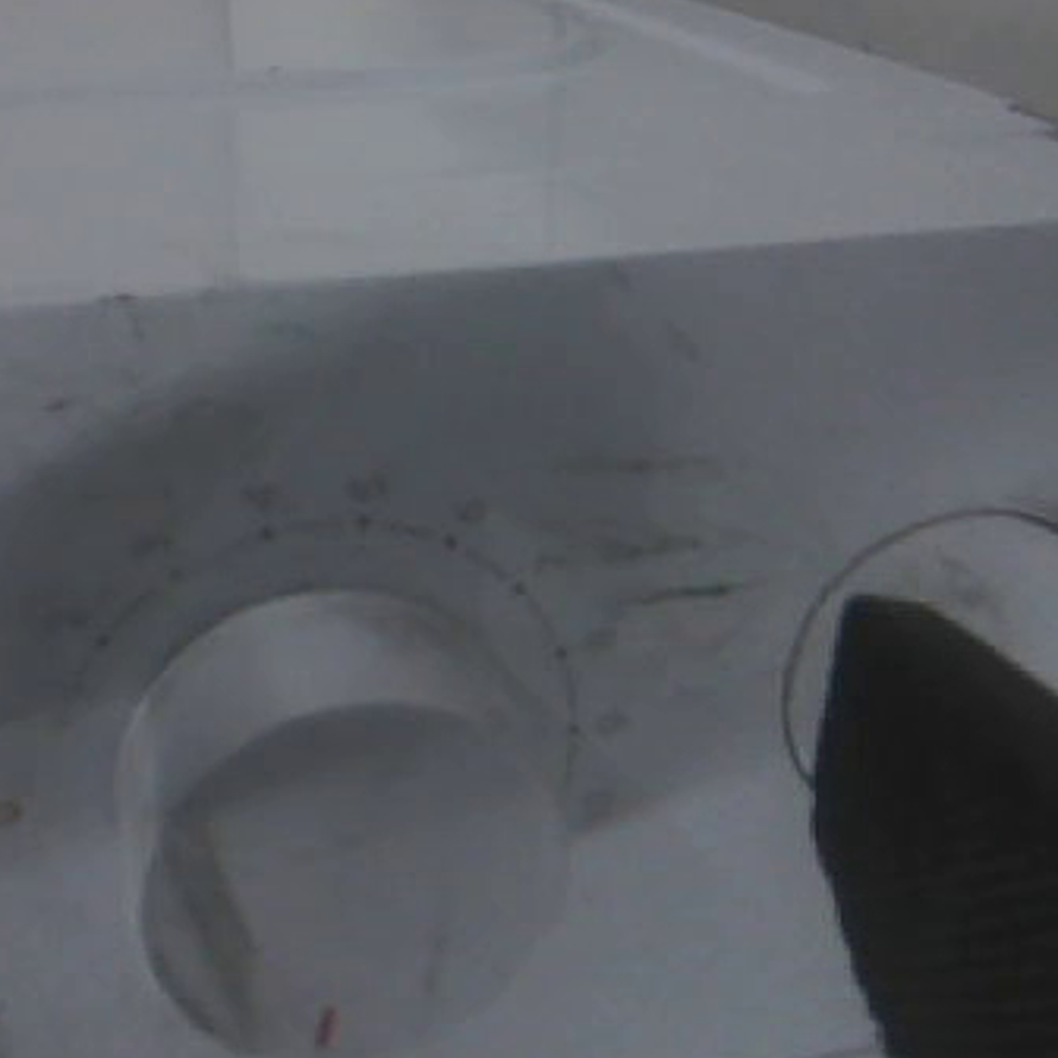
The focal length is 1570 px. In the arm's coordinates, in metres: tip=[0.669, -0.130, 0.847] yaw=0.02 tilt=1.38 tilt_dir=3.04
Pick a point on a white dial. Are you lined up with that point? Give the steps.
White dial: pixel (347, 791)
Where the gripper would land if it went straight down: (367, 715)
Gap right in the picture ≈ -0.003 m
Gap up in the picture ≈ -0.009 m
Picture right, in the arm's axes = (cos(yaw), sin(yaw)) = (cos(0.02), sin(0.02)) = (1.000, 0.020)
Picture up, in the arm's axes = (-sin(yaw), cos(yaw)) = (-0.020, 1.000)
Move = gap right * picture right + gap up * picture up = -0.003 * (1.000, 0.020) + (-0.009) * (-0.020, 1.000) = (-0.003, -0.009) m
Goal = tip + move = (0.669, -0.130) + (-0.003, -0.009) = (0.666, -0.139) m
Length of the move = sqrt((-0.003)^2 + (-0.009)^2) = 0.009 m
Lined up (within 0.02 m)? 0.009 < 0.02, so yes
